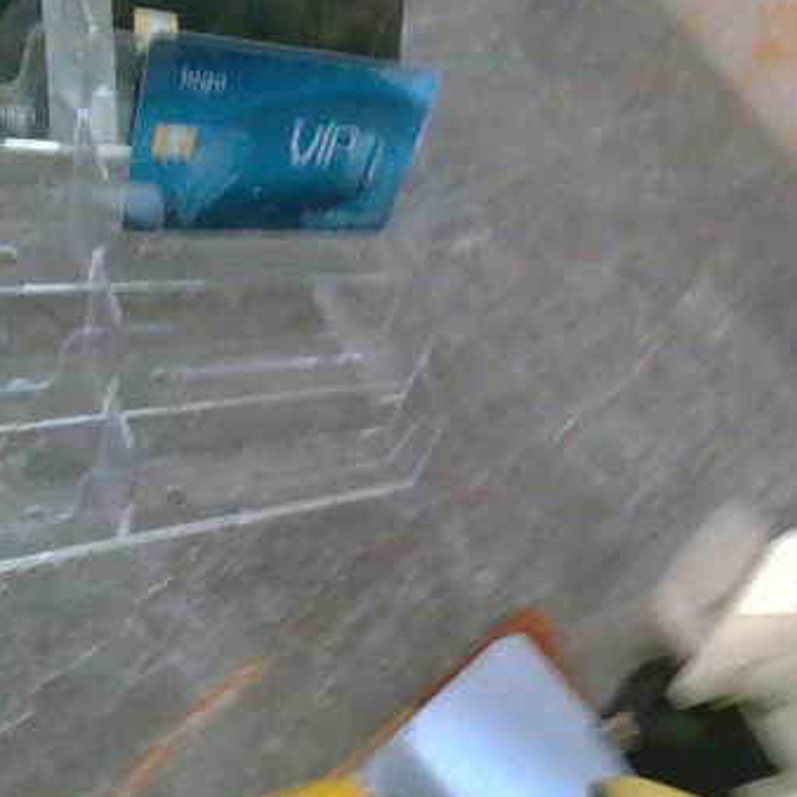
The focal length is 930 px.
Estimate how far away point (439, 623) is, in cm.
28.4
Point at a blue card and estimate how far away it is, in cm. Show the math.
Location: (255, 137)
Edge pixels: (274, 228), (291, 50)
Apparent span = sqrt((291 - 274)^2 + (228 - 50)^2) = 179 px
Real span ≈ 5.1 cm
Depth = focal length * real span / apparent span = 930 * 5.1 / 179 = 26.5 cm
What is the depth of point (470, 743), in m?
0.255
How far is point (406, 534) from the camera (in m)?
0.297
